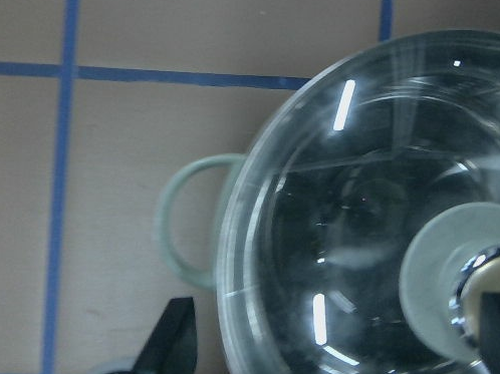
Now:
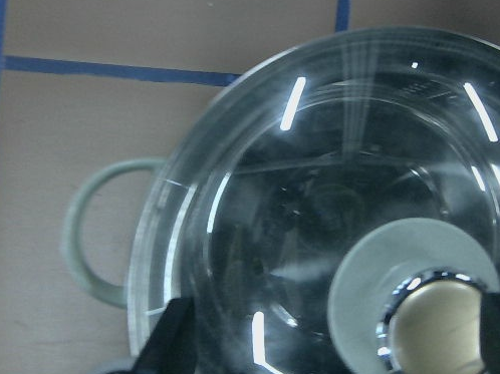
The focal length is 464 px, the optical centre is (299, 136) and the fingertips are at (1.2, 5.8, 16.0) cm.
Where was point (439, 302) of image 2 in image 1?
out of view
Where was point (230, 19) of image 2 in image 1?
[280, 26]
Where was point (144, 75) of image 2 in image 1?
[203, 81]
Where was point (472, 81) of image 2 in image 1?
out of view
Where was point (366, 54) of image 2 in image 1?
[415, 57]
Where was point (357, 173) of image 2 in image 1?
[406, 168]
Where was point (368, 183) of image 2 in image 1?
[416, 177]
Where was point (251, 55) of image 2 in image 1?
[300, 59]
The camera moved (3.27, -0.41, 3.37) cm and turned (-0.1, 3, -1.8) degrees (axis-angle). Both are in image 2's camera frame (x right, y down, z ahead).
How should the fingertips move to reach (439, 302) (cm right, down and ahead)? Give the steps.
In image 1: out of view, so can't triangulate
Depth ≈ 19.3 cm
Right of the camera = (x - centre x) · depth / focal length = (439 - 299) · 19.3 / 464 = 5.8 cm
Down from the camera = (y - centre y) · depth / focal length = (302 - 136) · 19.3 / 464 = 6.9 cm
From the fingertips = (right, down, depth) - fingertips = (5.8, 6.9, 19.3) - (1.2, 5.8, 16.0) = (4.6, 1.1, 3.3) cm
Between the fingers? no
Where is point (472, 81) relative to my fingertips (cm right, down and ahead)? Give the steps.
In image 1: out of view, so can't triangulate
Depth ≈ 24.9 cm
Right of the camera = (x - centre x) · depth / focal length = (472 - 299) · 24.9 / 464 = 9.3 cm
Down from the camera = (y - centre y) · depth / focal length = (81 - 136) · 24.9 / 464 = -3.0 cm
From the fingertips = (right, down, depth) - fingertips = (9.3, -3.0, 24.9) - (1.2, 5.8, 16.0) = (8.1, -8.8, 8.9) cm
Between the fingers? no
